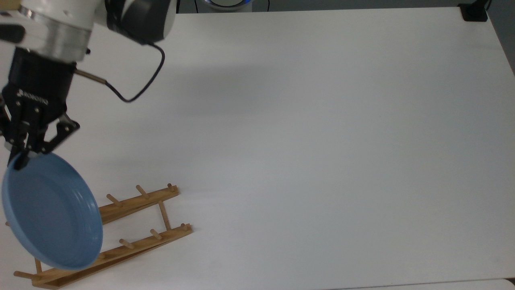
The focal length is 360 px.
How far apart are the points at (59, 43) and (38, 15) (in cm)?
3.7
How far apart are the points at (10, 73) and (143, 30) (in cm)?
18.4
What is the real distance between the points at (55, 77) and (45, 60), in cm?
4.6
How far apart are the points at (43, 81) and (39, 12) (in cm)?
8.6
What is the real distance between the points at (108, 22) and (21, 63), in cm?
14.0
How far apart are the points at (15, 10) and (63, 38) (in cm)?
6.3
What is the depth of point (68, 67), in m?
0.48
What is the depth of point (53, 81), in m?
0.47
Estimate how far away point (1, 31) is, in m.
0.41
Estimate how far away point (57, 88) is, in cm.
48.1
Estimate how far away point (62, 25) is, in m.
0.45
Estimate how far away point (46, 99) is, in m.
0.49
